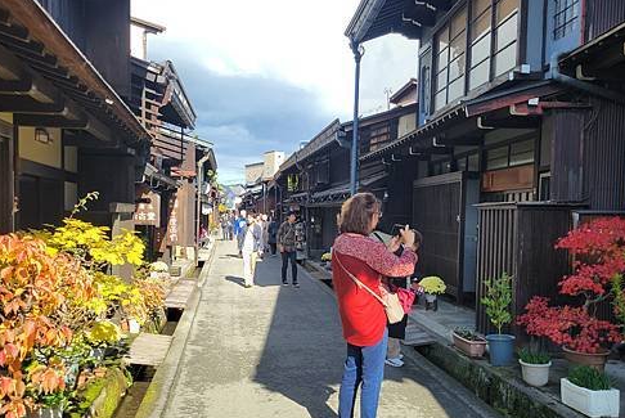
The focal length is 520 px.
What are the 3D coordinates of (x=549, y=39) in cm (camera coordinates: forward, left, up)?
(890, -403, 288)

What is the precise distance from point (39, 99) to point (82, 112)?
1.23 meters

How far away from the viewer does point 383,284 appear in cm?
471

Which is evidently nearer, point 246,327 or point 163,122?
point 246,327

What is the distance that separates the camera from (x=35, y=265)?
3625 millimetres

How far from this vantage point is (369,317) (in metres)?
4.28

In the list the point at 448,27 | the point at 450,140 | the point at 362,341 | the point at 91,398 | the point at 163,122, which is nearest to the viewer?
the point at 362,341

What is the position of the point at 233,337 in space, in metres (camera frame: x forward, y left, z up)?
(8.93, 1.35, -2.20)

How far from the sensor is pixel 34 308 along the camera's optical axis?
368 cm

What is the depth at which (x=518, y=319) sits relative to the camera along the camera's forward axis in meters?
6.23

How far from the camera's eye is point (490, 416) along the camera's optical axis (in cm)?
550

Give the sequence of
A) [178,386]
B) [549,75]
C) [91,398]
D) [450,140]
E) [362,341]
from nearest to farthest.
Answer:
[362,341]
[91,398]
[178,386]
[549,75]
[450,140]

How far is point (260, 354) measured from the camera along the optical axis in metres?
7.90

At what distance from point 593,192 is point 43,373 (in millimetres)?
6752

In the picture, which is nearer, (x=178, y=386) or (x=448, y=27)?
(x=178, y=386)

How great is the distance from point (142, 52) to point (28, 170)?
10787 millimetres

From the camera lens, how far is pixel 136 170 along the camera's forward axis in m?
10.8

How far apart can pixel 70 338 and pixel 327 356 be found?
4.55 meters

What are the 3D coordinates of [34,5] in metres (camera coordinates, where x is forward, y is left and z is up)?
(3.29, 1.74, 1.27)

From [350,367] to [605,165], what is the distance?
485 centimetres

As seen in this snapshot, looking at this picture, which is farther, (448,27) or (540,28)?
(448,27)

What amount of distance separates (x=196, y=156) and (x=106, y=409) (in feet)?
59.3

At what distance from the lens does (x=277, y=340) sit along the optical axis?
347 inches
